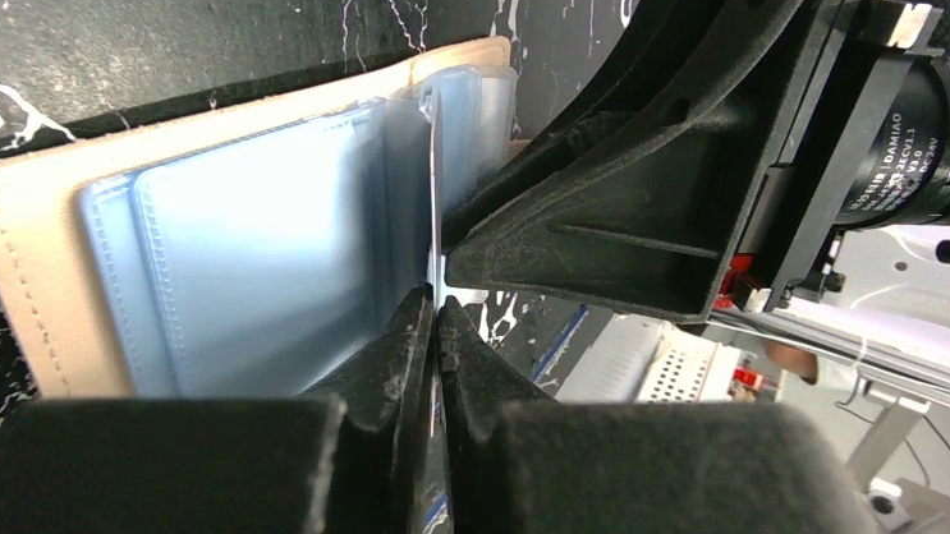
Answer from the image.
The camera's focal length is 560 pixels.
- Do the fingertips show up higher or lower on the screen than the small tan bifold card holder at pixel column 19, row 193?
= lower
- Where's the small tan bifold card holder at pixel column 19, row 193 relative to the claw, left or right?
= left
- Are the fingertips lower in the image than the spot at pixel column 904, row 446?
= no
